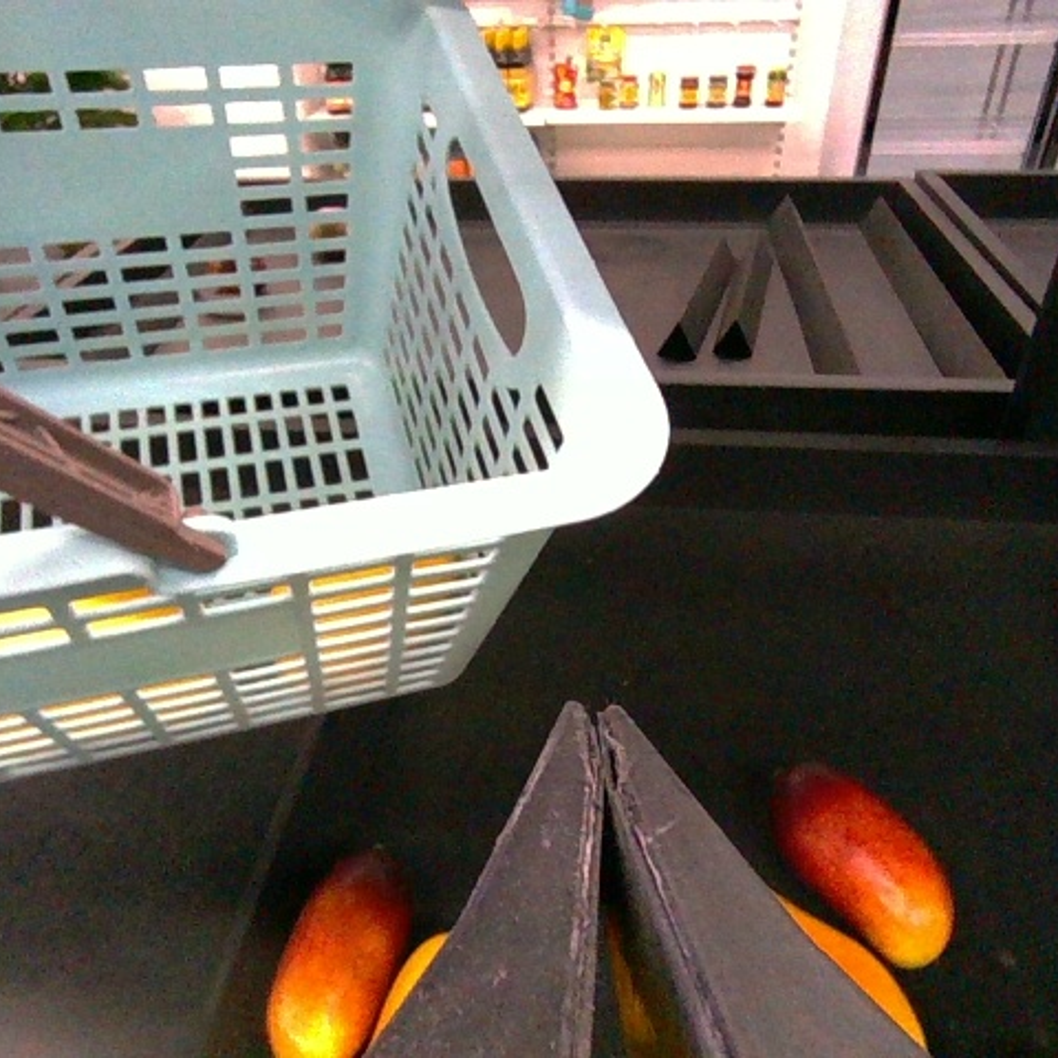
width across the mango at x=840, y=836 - 6.0cm
